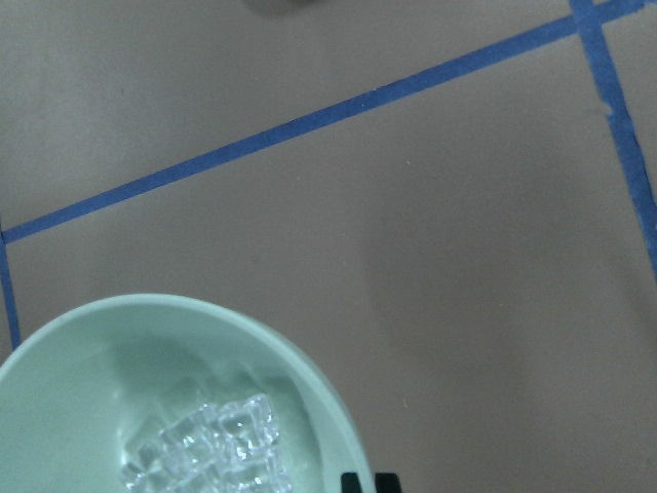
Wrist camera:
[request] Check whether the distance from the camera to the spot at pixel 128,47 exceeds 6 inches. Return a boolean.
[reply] True
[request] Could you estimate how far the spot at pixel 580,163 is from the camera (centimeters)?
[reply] Around 22.6 centimeters.
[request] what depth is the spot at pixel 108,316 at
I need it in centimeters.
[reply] Around 18.4 centimeters.
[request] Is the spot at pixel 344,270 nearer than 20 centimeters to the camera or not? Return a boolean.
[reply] False
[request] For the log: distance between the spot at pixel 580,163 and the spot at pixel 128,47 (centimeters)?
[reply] Around 28.3 centimeters.
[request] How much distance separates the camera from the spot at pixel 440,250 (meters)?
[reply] Around 0.246 meters.
